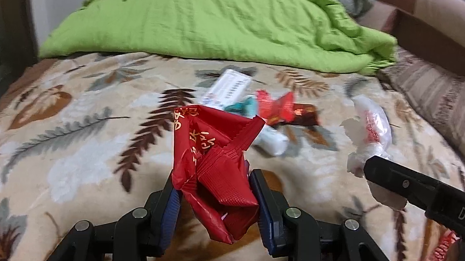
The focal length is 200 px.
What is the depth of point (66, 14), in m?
0.708
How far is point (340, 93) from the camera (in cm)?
43.7
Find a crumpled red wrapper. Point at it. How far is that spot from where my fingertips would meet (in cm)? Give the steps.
Where the fingertips would meet: at (216, 175), depth ≈ 13.1 cm
Crumpled red wrapper: at (215, 163), depth ≈ 10.3 cm
Forward = object depth − fingertip depth = 10.3 − 13.1 = -2.8 cm
Right of the fingertips ≈ -0.1 cm
Down from the fingertips ≈ -1.3 cm
Distance = √(forward² + right² + down²) = √((-2.8)² + (-0.1)² + (-1.3)²) = 3.1 cm
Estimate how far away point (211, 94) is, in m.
0.339
